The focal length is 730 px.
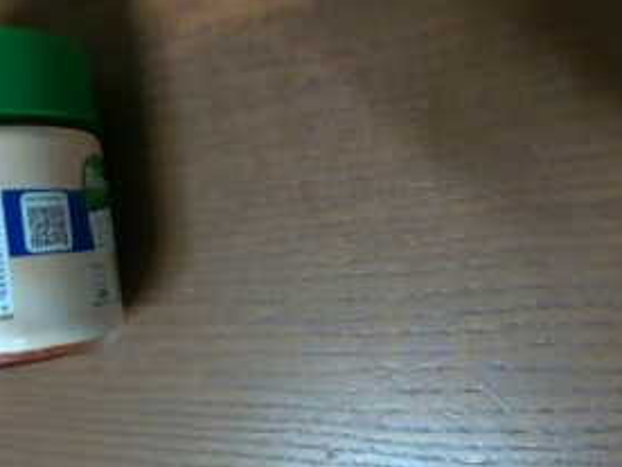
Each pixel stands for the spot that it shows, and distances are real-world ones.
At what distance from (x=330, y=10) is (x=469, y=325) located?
94 millimetres

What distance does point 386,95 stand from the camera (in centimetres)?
20.3

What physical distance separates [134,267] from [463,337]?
104 mm

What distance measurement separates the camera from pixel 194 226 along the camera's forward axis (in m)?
0.223

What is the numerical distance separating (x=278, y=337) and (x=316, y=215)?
3.8 cm

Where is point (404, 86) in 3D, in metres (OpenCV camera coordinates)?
(0.025, -0.039, 0.201)

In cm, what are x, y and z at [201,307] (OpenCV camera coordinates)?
(-3.4, 2.3, 22.3)

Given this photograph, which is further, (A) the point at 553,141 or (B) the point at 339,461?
(B) the point at 339,461

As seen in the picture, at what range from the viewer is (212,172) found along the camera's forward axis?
0.220m

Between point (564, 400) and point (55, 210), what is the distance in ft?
0.462

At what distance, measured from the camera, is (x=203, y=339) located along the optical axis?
0.732ft

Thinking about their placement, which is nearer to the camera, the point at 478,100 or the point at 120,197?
the point at 478,100

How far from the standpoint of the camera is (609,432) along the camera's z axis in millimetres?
187

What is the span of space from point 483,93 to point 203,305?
101mm

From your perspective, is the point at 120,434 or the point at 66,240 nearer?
the point at 66,240

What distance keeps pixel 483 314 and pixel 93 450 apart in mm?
136

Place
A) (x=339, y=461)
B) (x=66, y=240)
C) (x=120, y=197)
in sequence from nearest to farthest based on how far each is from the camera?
(x=66, y=240) → (x=339, y=461) → (x=120, y=197)

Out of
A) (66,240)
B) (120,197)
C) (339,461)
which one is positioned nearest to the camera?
(66,240)

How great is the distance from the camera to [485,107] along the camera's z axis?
195mm

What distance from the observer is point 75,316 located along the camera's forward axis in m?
0.187

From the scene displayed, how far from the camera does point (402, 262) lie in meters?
0.203

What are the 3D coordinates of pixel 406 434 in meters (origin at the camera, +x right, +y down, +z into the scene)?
(0.027, 0.057, 0.204)

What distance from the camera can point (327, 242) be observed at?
0.686 ft
